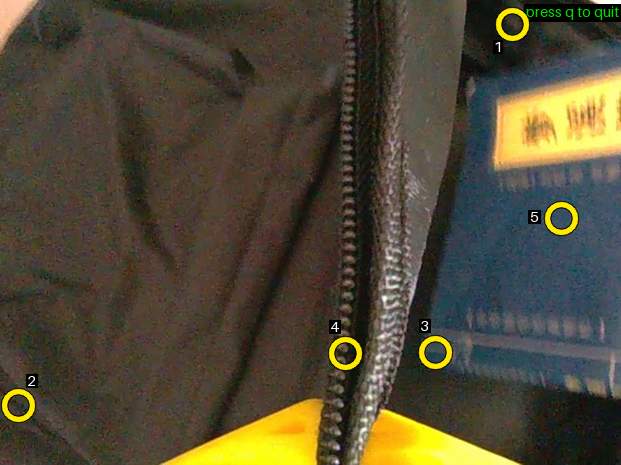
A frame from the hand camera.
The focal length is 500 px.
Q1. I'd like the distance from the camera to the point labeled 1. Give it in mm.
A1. 251 millimeters

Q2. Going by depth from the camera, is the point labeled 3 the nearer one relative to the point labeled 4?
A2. no

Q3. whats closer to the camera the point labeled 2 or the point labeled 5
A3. the point labeled 5

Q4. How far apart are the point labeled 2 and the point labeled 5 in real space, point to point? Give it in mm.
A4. 283 millimeters

